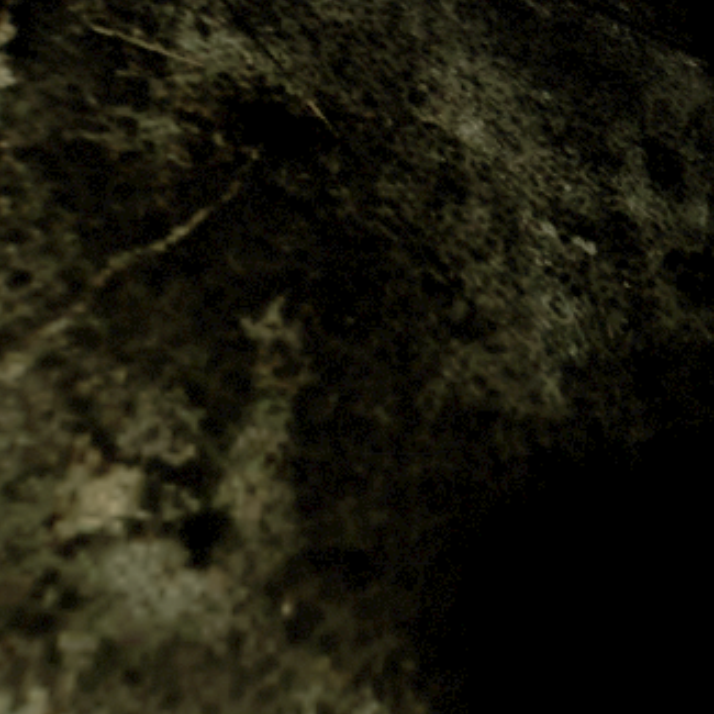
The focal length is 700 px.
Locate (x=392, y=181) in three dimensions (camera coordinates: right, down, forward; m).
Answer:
(0.15, -0.72, 2.86)

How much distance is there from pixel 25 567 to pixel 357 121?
2.10 meters

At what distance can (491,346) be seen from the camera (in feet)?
8.60

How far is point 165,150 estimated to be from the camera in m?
2.49

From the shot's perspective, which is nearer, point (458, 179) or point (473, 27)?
point (458, 179)

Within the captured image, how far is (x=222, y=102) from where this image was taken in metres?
2.71

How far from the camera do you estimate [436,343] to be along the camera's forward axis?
253 cm

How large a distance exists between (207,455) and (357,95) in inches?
71.1

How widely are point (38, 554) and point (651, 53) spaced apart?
4.43m

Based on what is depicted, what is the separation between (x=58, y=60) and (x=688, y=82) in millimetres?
3745

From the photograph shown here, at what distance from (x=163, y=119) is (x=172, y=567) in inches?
62.8

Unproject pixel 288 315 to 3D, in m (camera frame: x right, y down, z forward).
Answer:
(-0.22, -0.14, 2.35)

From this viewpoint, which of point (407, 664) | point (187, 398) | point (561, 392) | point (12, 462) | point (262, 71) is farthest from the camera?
point (262, 71)

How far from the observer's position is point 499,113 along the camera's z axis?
3391 millimetres

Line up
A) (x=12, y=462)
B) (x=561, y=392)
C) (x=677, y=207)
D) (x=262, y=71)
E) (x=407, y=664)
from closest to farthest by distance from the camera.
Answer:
(x=12, y=462) < (x=407, y=664) < (x=561, y=392) < (x=262, y=71) < (x=677, y=207)

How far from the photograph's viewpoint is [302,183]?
2.66 m

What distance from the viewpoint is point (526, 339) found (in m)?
2.71

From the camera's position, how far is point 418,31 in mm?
3470

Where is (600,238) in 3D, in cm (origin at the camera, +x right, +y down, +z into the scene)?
(114, -55, 321)

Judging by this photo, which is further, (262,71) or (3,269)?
(262,71)

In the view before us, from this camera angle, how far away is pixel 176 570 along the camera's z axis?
1.84m

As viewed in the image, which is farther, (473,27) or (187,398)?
(473,27)

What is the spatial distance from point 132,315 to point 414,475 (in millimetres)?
994
